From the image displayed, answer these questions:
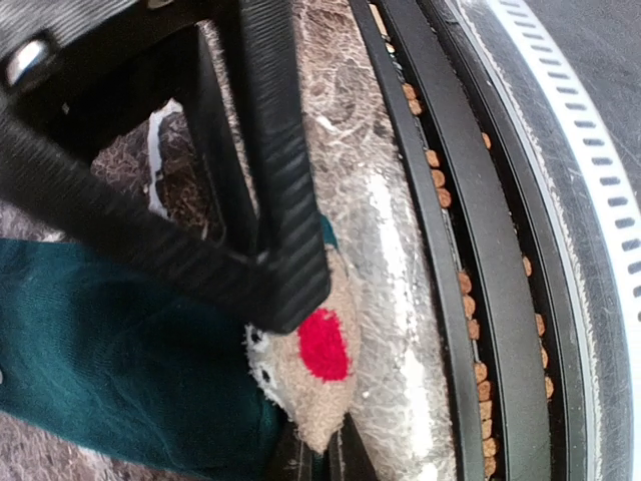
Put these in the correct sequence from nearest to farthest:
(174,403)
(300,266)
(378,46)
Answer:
(300,266)
(174,403)
(378,46)

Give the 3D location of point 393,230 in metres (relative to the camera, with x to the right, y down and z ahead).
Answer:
(0.028, -0.004, 0.118)

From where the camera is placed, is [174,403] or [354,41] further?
[354,41]

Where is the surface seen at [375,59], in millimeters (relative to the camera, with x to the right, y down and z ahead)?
(29, -85, 143)

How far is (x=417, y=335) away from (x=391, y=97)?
97 millimetres

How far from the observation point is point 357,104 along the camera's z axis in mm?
135

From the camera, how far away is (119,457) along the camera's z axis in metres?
0.093

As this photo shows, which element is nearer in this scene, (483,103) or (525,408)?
(525,408)

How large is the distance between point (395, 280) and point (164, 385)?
0.084 meters

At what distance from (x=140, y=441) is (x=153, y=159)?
0.352 feet

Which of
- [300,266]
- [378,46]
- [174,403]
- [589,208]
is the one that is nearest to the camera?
[300,266]

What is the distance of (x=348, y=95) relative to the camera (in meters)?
0.136

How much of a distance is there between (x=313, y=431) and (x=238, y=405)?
0.034 metres

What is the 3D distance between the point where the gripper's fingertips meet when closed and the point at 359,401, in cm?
1.7

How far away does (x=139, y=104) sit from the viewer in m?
0.077

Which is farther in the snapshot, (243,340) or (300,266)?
(243,340)

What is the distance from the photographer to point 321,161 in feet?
0.415

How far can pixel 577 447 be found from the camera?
91 mm

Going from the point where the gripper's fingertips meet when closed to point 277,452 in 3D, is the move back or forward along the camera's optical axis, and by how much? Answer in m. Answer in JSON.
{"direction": "back", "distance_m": 0.025}

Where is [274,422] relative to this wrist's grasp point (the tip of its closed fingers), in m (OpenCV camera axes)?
(-0.013, 0.003, 0.005)

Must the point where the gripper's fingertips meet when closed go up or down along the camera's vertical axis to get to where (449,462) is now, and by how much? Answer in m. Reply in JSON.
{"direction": "down", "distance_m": 0.023}

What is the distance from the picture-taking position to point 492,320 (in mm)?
108

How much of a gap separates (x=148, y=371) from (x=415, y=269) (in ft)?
0.317

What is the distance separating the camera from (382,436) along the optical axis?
0.098 meters

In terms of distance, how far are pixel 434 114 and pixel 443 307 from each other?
80mm

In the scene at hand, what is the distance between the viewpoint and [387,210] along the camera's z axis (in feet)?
0.396

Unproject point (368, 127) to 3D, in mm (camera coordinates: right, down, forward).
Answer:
(22, -46, 131)
